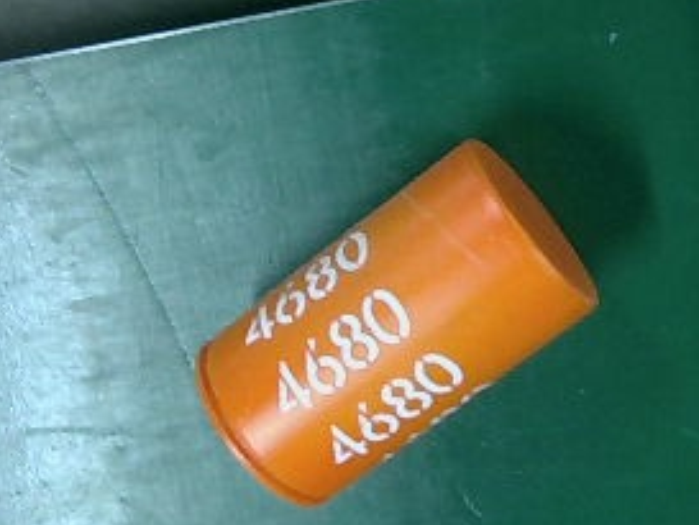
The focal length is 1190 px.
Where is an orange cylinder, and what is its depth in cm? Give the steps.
Pixel: (457, 277)
Endpoints: (234, 446), (547, 211)
Size in the image = √((547 - 234)² + (446 - 211)²) = 391 px
Physical size ≈ 8.5 cm
Depth = focal length × physical size / size in the image = 1190 × 8.5 / 391 = 25.9 cm
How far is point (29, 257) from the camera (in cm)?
28.7
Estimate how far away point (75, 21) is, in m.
0.340
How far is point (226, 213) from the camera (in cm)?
28.2
